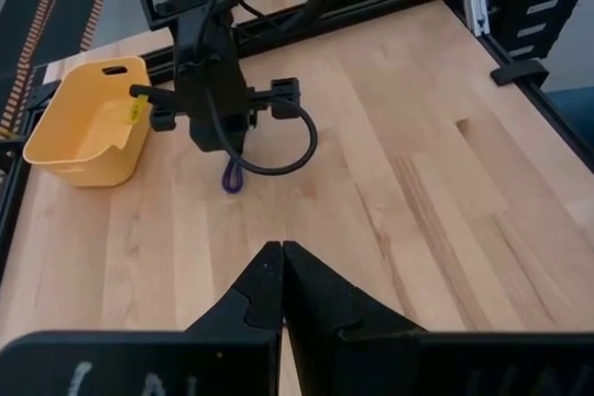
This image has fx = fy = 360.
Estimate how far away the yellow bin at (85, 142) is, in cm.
54.6
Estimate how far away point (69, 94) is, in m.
0.56
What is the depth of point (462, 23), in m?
0.52
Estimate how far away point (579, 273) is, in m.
0.32
